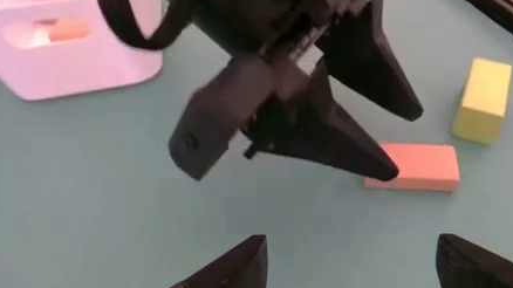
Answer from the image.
Is the pink bar right or left of the gripper's fingertips from this viewpoint? Answer: right
As the camera sees it, how much left or right, up or down, and forward or back does the yellow block located at column 480, row 116 need to travel to get to the pink bar located at column 425, row 160? Give it in centimeters. Answer: 4.3 centimetres left / 3.2 centimetres down / 1.3 centimetres back
